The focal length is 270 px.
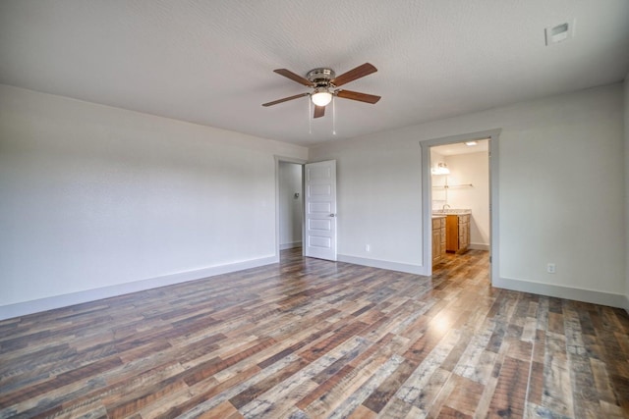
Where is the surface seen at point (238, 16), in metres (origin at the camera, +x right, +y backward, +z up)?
(-0.54, -1.91, 1.37)

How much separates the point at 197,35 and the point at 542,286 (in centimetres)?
479

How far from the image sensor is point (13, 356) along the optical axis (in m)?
2.23

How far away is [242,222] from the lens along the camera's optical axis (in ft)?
16.9

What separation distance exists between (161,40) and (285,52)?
99 cm

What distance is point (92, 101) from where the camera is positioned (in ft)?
11.3

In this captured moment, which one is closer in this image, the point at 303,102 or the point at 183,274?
the point at 303,102

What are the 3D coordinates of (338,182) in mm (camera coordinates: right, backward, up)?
(514, -5773, 587)

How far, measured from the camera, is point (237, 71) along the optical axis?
267 cm

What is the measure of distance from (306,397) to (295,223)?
624 cm

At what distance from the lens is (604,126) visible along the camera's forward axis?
315cm

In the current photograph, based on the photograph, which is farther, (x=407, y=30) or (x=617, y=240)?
(x=617, y=240)

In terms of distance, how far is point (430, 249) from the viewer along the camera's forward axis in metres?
4.49

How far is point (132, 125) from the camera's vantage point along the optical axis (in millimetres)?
3818

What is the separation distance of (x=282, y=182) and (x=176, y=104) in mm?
4245

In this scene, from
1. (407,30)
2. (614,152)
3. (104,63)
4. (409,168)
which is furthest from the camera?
(409,168)

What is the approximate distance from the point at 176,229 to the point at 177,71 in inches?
96.7

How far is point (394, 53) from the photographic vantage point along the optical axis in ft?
7.86

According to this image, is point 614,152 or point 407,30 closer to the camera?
point 407,30

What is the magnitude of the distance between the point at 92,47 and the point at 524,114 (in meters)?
4.85

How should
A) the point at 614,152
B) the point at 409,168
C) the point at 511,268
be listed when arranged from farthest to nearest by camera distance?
the point at 409,168 → the point at 511,268 → the point at 614,152

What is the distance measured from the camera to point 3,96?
9.75 feet

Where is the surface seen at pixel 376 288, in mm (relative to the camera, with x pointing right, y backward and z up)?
(899, -3896, -1132)
